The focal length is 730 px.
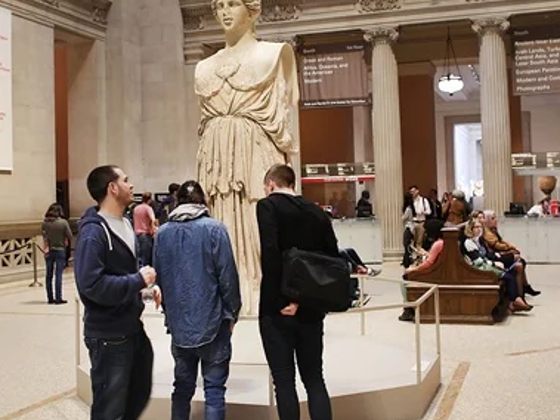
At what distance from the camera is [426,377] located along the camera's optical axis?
17.3ft

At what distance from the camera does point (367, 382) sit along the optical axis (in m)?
4.94

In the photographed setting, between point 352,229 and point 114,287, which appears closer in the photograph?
point 114,287

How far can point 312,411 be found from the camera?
378 cm

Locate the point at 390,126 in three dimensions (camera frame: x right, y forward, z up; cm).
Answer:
(278, 1860, 210)

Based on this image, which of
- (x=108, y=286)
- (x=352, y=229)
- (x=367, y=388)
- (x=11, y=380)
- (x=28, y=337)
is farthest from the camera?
(x=352, y=229)

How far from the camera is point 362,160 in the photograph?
2629 centimetres

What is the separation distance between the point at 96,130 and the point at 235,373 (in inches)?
544

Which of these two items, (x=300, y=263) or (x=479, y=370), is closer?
(x=300, y=263)

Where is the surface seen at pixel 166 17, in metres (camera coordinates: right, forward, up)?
(-2.99, 19.02, 5.06)

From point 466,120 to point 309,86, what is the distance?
468 inches

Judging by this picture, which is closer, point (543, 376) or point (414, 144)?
point (543, 376)

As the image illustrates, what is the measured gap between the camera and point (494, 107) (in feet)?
58.7

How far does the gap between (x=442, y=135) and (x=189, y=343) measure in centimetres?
2587

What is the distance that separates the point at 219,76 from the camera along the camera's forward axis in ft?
18.5

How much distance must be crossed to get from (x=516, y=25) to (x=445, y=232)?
466 inches

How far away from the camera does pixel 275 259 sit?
370 cm

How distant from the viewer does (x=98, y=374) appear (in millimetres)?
3621

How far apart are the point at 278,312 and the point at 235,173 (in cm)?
198

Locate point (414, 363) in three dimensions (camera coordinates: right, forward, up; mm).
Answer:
(996, 5516, -1138)

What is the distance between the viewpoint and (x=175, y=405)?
12.8 ft

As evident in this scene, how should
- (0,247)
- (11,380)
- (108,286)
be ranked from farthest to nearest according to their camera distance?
1. (0,247)
2. (11,380)
3. (108,286)

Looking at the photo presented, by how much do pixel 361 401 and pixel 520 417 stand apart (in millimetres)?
1141
